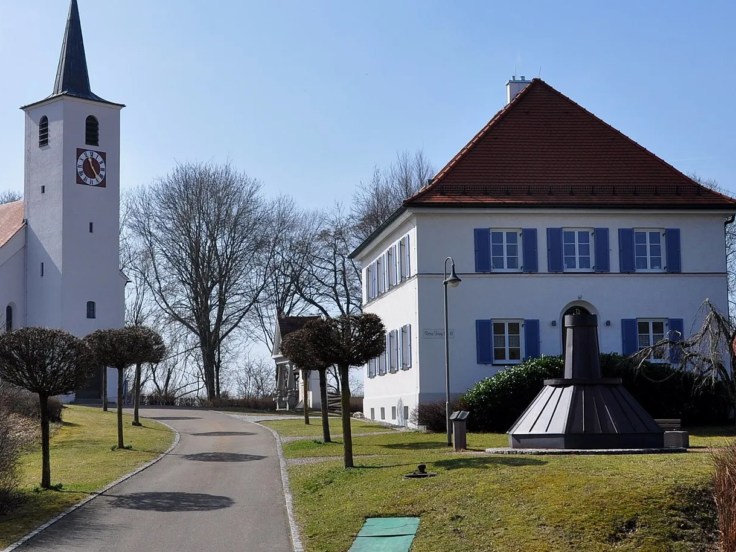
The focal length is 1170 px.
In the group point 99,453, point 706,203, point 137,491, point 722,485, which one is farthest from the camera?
point 706,203

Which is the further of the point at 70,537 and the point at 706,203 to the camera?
the point at 706,203

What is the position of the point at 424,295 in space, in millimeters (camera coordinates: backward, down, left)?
(-34393, 555, -1640)

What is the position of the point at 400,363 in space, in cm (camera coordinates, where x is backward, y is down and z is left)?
(-3742, 280, -101)

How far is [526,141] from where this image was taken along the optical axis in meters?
37.0

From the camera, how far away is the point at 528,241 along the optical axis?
3488 centimetres

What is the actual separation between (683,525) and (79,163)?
142ft

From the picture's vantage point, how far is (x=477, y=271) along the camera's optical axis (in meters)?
34.5

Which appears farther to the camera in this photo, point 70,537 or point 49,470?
point 49,470

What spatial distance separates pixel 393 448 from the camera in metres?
27.4

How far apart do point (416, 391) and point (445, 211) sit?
5378 millimetres

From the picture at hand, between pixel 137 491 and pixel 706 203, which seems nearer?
pixel 137 491

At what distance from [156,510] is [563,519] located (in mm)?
7668

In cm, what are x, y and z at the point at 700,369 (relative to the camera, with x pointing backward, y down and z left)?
(-3344, 263, -932)

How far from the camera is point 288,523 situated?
757 inches

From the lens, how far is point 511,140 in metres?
37.0

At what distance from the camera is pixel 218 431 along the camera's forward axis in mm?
37136

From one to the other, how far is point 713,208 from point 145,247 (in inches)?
1462

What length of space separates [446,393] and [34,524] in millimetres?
15460

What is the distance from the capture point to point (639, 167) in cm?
3678

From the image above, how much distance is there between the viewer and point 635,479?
714 inches

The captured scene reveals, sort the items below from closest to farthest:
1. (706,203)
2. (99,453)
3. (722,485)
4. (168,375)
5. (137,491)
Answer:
1. (722,485)
2. (137,491)
3. (99,453)
4. (706,203)
5. (168,375)

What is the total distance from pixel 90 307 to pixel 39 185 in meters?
6.54
